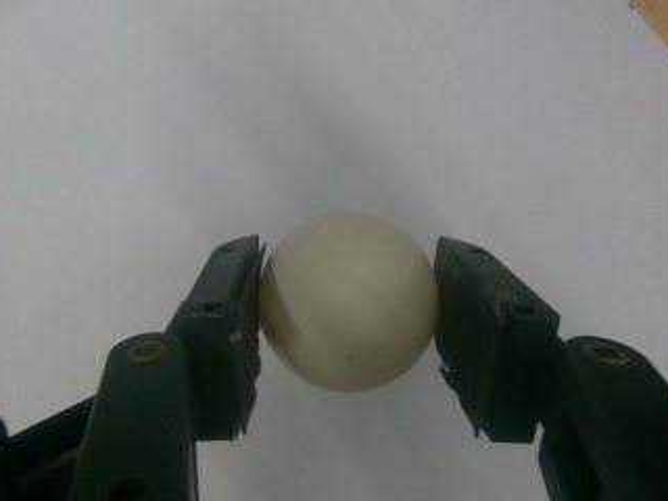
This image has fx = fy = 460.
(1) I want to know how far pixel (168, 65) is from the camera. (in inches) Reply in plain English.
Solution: Pixel (168, 65) sits 7.9 in from the camera.
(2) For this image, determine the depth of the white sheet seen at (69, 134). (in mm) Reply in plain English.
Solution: The distance from the camera to the white sheet seen at (69, 134) is 186 mm.
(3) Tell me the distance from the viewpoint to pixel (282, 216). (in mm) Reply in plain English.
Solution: From the lens, pixel (282, 216) is about 199 mm away.
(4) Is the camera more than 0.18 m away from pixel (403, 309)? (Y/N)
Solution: N
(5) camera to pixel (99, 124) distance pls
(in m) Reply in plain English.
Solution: Seen from the camera, pixel (99, 124) lies at a depth of 0.189 m.
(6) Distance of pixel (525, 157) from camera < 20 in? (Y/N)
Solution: Y
